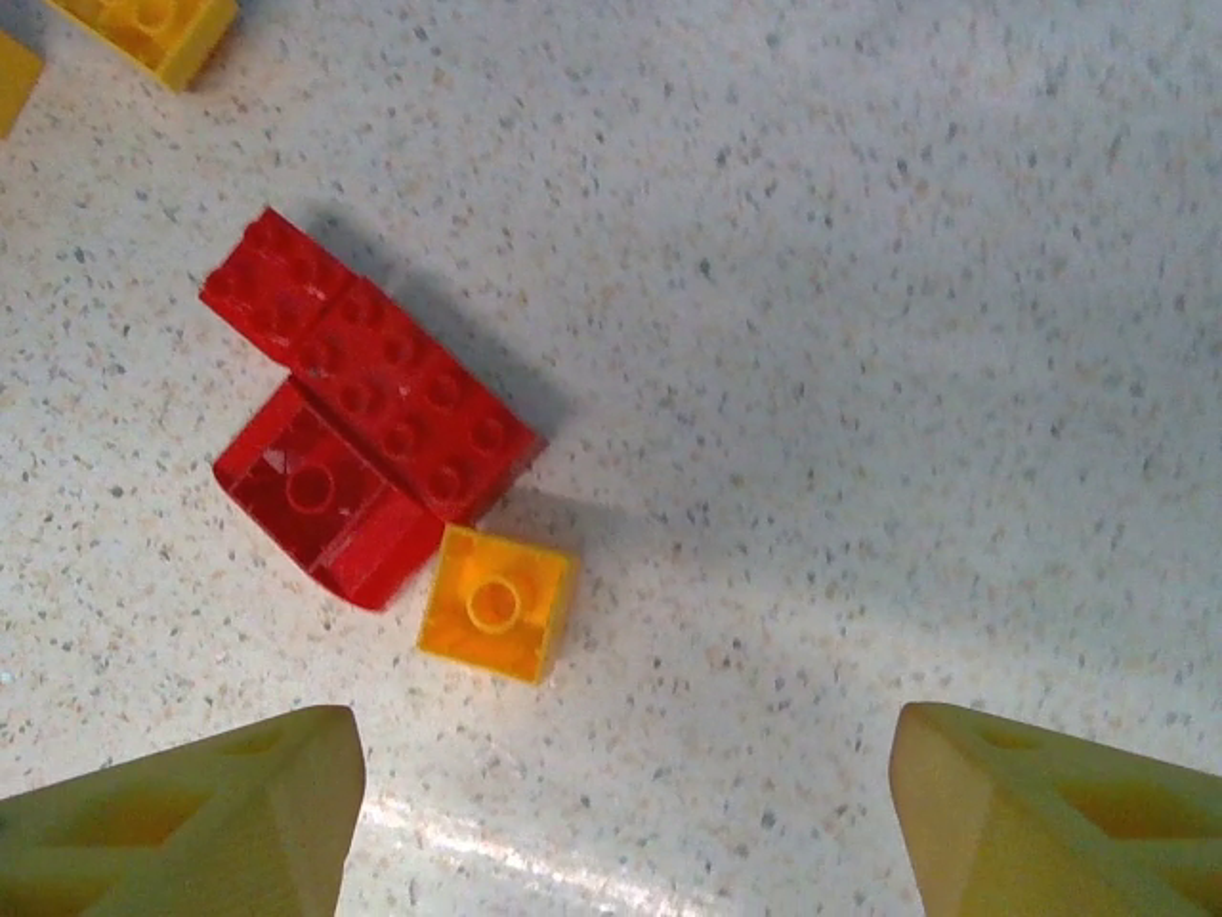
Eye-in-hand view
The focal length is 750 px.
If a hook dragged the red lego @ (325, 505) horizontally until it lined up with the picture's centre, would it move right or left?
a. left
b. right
b
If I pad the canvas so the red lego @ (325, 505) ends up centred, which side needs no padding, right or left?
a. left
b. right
b
